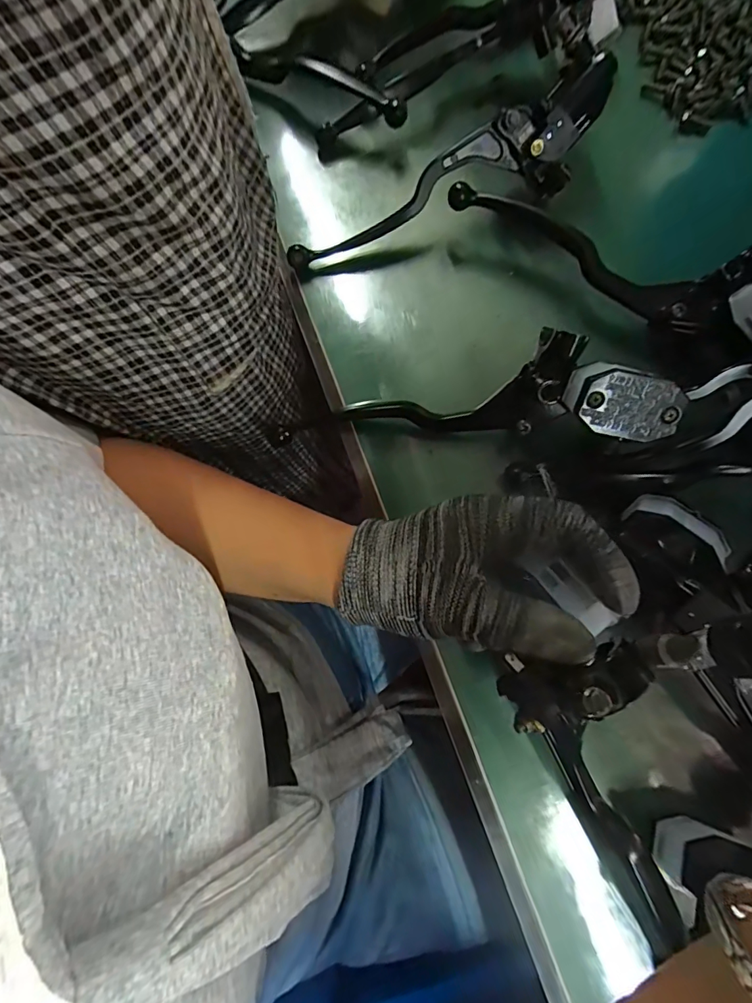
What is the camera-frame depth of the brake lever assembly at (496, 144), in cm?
32.4
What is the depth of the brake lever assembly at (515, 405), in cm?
29.5
